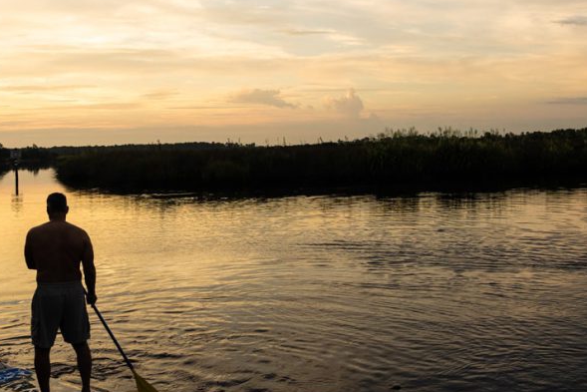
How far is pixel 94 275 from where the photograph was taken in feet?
29.5

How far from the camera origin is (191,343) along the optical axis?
12.1 metres

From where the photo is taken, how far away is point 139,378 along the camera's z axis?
9.08 meters

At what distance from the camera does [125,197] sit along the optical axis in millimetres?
44450

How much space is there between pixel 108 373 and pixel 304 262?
375 inches

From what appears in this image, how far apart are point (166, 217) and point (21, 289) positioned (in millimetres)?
15002

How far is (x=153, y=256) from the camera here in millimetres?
21325

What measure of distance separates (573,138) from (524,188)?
23171 millimetres

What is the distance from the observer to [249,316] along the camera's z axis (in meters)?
13.8

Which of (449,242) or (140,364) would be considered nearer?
(140,364)

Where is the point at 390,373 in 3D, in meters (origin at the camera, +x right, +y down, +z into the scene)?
(1.45, 2.63, 10.27)

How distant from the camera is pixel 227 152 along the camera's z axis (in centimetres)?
6013

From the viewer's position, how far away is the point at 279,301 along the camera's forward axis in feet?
49.2

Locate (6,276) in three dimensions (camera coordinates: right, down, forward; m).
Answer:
(-7.75, 2.16, 18.89)

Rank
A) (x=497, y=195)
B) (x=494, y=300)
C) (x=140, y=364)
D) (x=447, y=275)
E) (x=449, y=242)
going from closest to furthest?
1. (x=140, y=364)
2. (x=494, y=300)
3. (x=447, y=275)
4. (x=449, y=242)
5. (x=497, y=195)

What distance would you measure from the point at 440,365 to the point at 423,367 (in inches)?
11.6

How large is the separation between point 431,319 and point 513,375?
10.4 ft

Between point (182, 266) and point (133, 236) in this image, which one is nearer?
point (182, 266)

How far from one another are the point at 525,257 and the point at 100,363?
12.4 meters

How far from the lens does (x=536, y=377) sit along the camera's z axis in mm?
9882

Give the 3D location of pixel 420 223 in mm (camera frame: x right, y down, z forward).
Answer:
(4971, 1084, 26550)

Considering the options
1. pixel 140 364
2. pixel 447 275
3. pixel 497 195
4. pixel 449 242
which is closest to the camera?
pixel 140 364

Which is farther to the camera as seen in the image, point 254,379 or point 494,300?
point 494,300
